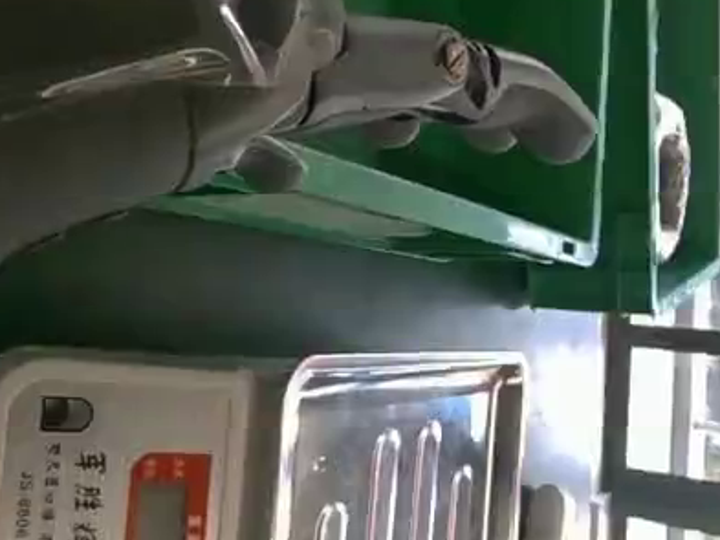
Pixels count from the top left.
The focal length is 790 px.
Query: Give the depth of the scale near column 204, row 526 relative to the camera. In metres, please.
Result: ~0.285m
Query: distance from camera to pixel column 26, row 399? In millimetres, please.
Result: ~270mm
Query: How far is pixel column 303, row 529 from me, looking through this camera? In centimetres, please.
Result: ~32.8cm
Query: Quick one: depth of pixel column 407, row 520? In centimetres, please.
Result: ~40.1cm
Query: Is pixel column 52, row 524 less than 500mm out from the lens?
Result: Yep
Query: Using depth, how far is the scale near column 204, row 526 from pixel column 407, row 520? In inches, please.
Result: ~5.7in
